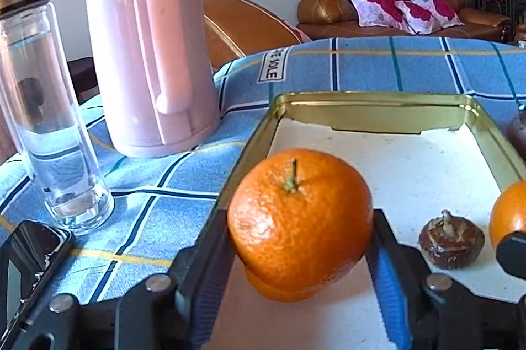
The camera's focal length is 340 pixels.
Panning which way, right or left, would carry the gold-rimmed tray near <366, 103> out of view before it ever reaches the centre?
left
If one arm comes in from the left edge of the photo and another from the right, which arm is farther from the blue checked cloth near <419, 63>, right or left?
left
